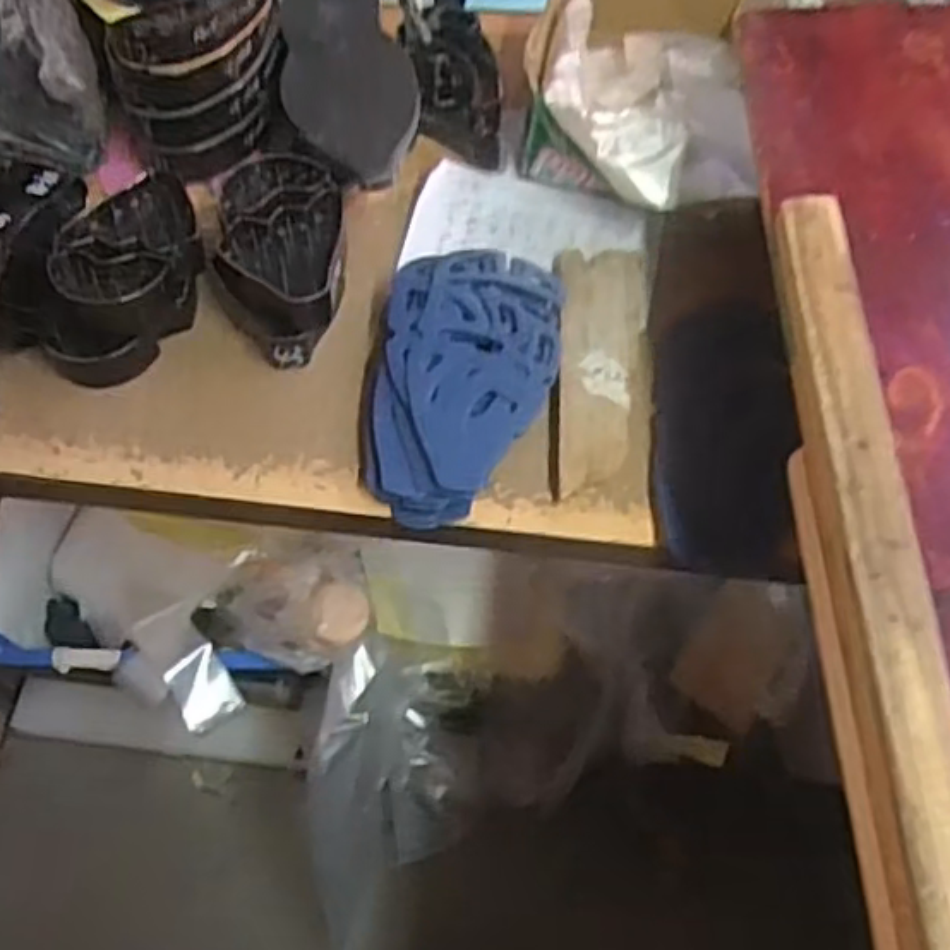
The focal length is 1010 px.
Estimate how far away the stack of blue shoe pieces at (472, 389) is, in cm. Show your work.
Edges: (490, 250), (427, 529)
True size ≈ 21.3 cm
Apparent size = √((490 - 427)² + (529 - 250)²) = 286 px
Distance from the camera = focal length · true size / apparent size = 1010 · 21.3 / 286 = 75.2 cm
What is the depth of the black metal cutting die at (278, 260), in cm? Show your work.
Edges: (279, 151), (279, 368)
True size ≈ 17.4 cm
Apparent size = 368 - 151 = 217 px
Distance from the camera = focal length · true size / apparent size = 1010 · 17.4 / 217 = 81.0 cm
